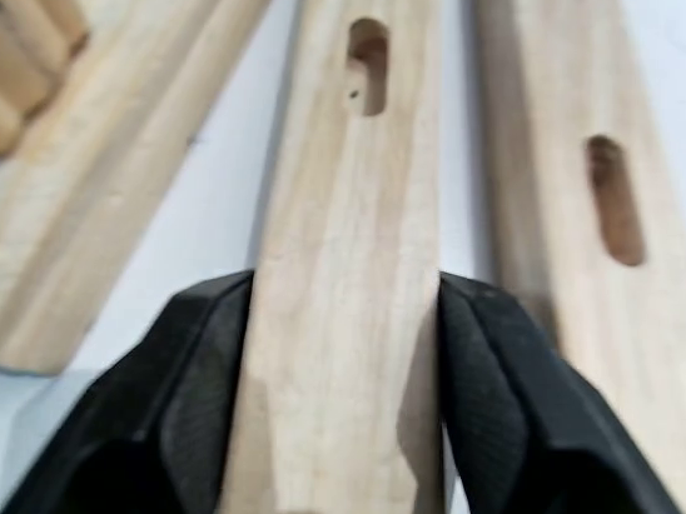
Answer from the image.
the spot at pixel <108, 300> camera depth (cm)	10
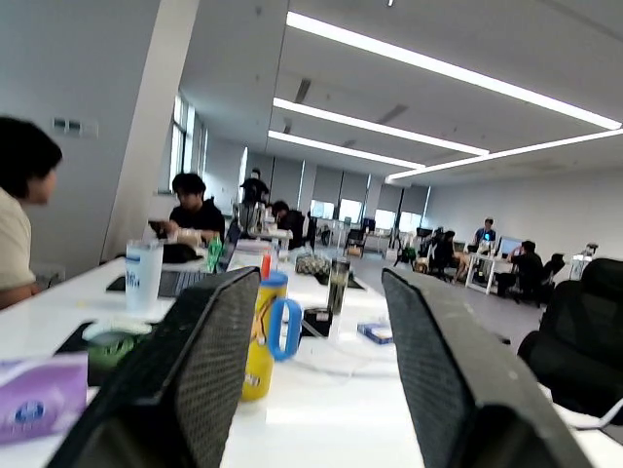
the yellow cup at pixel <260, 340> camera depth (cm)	48
